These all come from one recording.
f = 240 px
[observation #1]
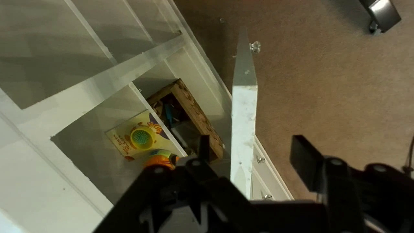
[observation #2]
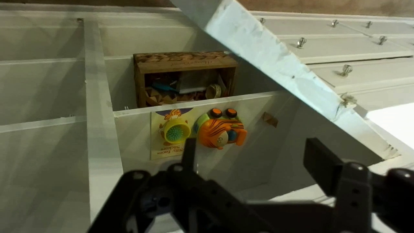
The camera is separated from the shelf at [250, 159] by 73.1cm.
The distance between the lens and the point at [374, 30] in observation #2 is 114.2cm.
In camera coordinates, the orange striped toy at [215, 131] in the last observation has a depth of 53.0cm.
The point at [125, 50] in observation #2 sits 91.9cm from the camera.
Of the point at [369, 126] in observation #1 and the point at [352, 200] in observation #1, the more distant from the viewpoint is the point at [369, 126] in observation #1.
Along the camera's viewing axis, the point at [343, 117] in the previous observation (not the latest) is 117.6cm out.
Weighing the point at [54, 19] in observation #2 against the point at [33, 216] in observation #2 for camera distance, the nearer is the point at [33, 216] in observation #2.
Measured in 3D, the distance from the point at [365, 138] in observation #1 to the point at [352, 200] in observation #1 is 134.2cm.
